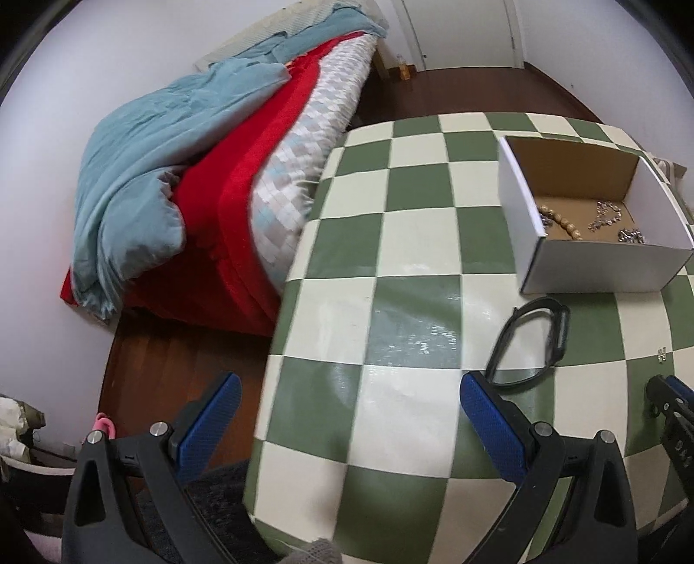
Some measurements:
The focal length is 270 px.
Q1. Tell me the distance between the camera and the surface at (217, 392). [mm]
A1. 86

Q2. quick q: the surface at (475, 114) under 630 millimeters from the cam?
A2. yes

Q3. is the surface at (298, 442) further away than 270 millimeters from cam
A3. no

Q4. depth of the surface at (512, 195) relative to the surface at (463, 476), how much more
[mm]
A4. 36

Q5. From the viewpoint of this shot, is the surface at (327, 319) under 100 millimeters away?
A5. no

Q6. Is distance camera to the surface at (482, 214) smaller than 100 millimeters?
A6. no

